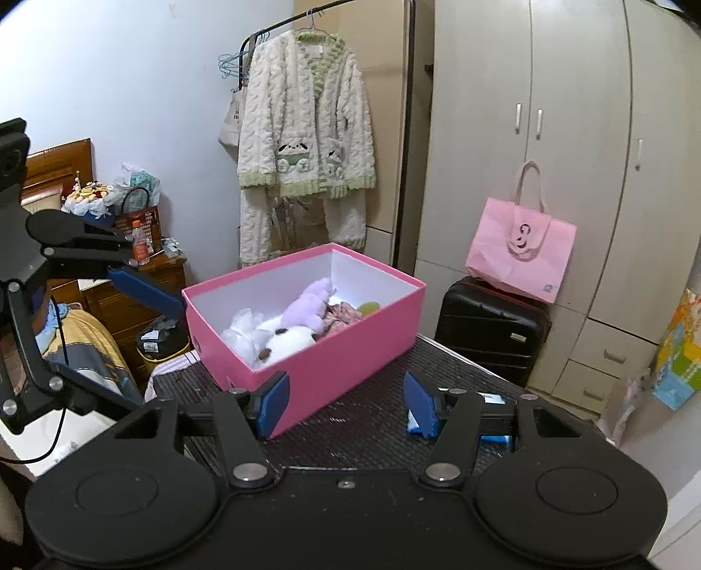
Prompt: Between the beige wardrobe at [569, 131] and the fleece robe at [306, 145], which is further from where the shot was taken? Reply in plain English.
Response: Between the fleece robe at [306, 145] and the beige wardrobe at [569, 131], the greater distance from the camera belongs to the fleece robe.

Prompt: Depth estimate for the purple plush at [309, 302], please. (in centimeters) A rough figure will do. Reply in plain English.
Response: From the lens, the purple plush at [309, 302] is about 47 centimeters away.

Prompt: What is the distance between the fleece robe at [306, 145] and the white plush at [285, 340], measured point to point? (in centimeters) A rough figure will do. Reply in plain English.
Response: Straight-line distance, the fleece robe at [306, 145] to the white plush at [285, 340]: 90 centimeters.

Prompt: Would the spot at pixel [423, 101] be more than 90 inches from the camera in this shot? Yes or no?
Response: no

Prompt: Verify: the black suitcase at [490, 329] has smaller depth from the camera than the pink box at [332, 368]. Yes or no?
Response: no

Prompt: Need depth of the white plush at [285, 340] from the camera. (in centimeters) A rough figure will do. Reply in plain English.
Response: The depth of the white plush at [285, 340] is 39 centimeters.

